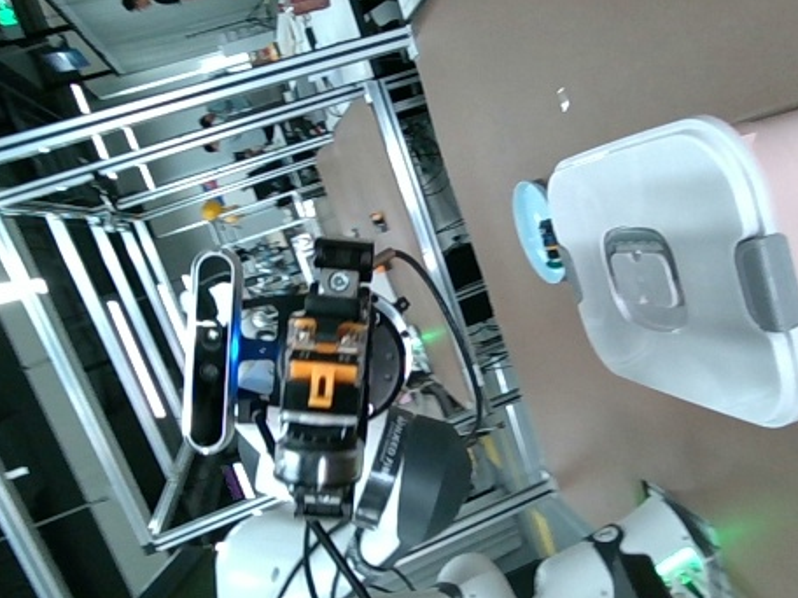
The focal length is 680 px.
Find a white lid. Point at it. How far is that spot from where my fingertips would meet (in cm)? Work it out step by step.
Where the fingertips would meet: at (421, 567), depth ≈ 16.4 cm
White lid: at (655, 208), depth ≈ 54.8 cm
Ahead = object depth - fingertip depth = 54.8 - 16.4 = 38.4 cm
Right of the fingertips ≈ 16.4 cm
Down from the fingertips ≈ -15.0 cm
Distance = √(ahead² + right² + down²) = √(38.4² + 16.4² + (-15.0)²) = 44.4 cm
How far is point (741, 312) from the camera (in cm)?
49.1
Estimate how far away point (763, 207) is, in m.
0.44
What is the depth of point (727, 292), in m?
0.50
